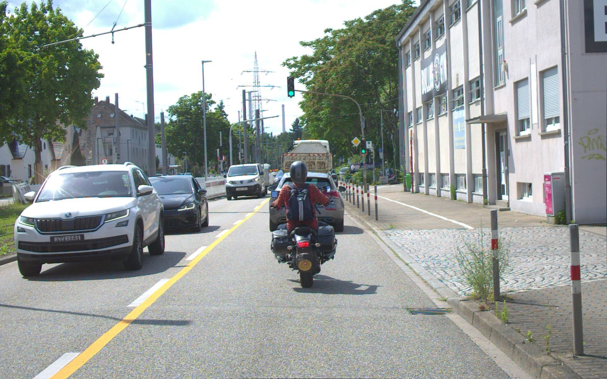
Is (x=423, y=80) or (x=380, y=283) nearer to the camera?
(x=380, y=283)

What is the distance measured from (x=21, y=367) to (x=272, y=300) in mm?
4906

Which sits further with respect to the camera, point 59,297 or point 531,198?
point 531,198

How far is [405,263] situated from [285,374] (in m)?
9.82

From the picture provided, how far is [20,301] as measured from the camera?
13388mm

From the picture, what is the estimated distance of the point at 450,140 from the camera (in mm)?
45819

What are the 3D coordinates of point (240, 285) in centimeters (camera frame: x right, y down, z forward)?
(-81, 132, 1430)

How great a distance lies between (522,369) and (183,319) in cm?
398

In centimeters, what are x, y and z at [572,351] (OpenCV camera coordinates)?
(209, 128, 838)

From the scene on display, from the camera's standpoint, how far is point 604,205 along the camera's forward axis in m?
23.5

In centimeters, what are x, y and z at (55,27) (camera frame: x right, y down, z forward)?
(-1460, -931, 6415)

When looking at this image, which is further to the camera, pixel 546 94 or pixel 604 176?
pixel 546 94

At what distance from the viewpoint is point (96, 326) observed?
10712 millimetres

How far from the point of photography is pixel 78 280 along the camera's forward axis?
15.7 m

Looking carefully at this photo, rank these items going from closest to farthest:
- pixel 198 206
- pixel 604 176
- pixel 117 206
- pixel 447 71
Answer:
1. pixel 117 206
2. pixel 604 176
3. pixel 198 206
4. pixel 447 71

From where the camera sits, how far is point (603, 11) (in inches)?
915

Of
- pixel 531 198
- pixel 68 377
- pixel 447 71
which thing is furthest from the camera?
pixel 447 71

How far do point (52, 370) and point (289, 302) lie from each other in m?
4.67

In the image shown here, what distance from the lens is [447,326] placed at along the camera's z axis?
10.9 metres

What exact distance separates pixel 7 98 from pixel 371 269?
35.2 meters

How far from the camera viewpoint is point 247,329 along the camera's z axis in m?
10.4

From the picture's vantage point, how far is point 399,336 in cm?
1006

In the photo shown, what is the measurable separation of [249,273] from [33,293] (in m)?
3.23
